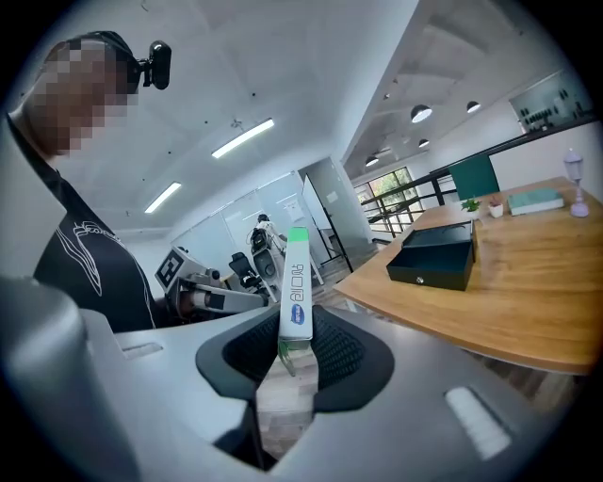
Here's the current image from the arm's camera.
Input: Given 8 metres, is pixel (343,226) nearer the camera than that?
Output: yes
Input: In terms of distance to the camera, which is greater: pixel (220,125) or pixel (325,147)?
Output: pixel (325,147)
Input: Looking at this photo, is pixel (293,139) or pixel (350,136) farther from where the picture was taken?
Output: pixel (293,139)
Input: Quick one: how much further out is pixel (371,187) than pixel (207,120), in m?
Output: around 3.35 metres
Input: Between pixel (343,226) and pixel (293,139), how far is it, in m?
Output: around 2.48 metres
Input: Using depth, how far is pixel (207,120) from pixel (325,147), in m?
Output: around 2.59 metres
